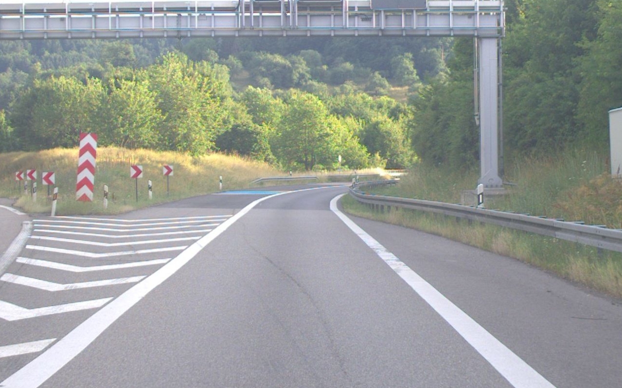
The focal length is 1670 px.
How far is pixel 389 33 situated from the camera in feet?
172

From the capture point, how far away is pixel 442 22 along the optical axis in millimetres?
52290

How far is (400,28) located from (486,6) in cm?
279

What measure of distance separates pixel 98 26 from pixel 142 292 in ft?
105

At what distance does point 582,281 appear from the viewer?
2434 centimetres

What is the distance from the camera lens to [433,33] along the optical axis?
52.3 metres

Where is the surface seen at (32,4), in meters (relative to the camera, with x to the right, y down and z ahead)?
(-8.74, -5.91, 52.26)

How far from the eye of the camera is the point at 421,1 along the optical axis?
2046 inches

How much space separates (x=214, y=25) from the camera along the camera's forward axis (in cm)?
5238

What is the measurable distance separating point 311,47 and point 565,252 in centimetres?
2538

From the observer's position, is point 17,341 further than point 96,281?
No

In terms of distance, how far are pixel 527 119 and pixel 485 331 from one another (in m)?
46.4

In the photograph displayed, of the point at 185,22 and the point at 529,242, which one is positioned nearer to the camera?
the point at 529,242

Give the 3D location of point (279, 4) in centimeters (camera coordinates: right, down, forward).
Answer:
(-99, -587, 5181)

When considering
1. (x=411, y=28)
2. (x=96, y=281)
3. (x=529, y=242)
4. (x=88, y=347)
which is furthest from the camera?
(x=411, y=28)

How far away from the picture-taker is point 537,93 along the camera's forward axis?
206 ft

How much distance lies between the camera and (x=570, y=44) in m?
60.1

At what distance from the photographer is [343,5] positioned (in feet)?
170

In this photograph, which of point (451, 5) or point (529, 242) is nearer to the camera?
point (529, 242)

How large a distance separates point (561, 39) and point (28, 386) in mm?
50084

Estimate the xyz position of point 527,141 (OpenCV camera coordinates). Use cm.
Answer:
(805, -196, 6189)

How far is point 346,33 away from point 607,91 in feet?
27.6

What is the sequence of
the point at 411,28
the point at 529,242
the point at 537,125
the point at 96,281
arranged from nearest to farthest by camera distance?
the point at 96,281
the point at 529,242
the point at 411,28
the point at 537,125
